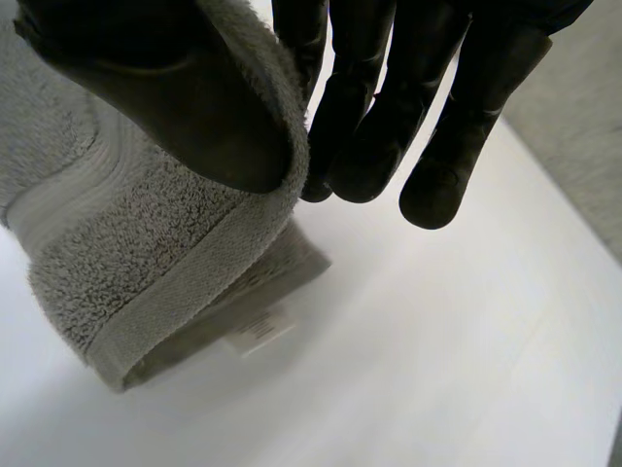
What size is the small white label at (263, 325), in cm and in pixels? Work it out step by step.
True size ≈ 4.2 cm
Edge pixels: (232, 345), (285, 313)
Size in pixels = sqrt((285 - 232)^2 + (345 - 313)^2) = 62 px
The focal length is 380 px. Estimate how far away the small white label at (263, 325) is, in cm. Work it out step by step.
Depth = focal length * true size / size in pixels = 380 * 4.2 / 62 = 25.7 cm
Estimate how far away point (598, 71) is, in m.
0.508
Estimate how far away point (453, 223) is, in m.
0.401
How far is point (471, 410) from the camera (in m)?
0.306
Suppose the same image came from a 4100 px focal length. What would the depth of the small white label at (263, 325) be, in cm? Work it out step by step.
Depth = focal length * true size / size in pixels = 4100 * 4.2 / 62 = 277.7 cm
